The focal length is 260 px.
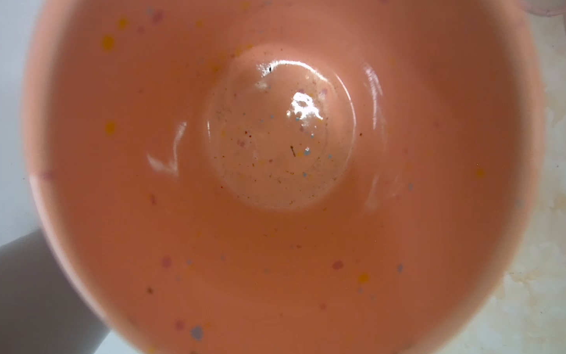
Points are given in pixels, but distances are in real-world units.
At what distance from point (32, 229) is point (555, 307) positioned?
14.99 inches

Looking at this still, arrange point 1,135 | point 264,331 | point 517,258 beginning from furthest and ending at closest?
1. point 517,258
2. point 1,135
3. point 264,331

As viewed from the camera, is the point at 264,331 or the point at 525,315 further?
the point at 525,315

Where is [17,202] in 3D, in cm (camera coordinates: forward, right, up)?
(16.4, -16.7, -1.5)

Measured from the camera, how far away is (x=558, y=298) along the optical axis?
0.685 ft

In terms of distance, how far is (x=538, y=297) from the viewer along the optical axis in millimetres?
207

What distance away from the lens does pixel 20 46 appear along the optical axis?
14.9 cm

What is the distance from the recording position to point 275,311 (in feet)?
0.245

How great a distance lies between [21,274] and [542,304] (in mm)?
335

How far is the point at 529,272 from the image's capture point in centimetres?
20.3

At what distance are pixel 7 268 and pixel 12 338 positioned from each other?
3.5cm

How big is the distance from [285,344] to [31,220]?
0.624ft

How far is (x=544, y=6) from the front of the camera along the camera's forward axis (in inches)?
6.73

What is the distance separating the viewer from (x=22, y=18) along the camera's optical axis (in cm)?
14.7

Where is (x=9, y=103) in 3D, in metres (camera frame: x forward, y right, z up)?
(0.154, -0.164, 0.041)

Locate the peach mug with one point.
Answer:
[283,147]

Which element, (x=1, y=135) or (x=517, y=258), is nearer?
(x=1, y=135)

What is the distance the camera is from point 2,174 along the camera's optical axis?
0.527 ft
